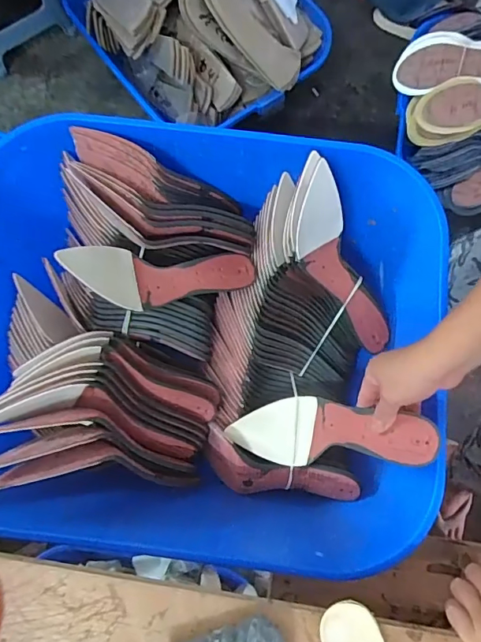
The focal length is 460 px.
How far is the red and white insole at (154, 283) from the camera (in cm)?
60.9
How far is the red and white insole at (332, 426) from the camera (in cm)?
55.3
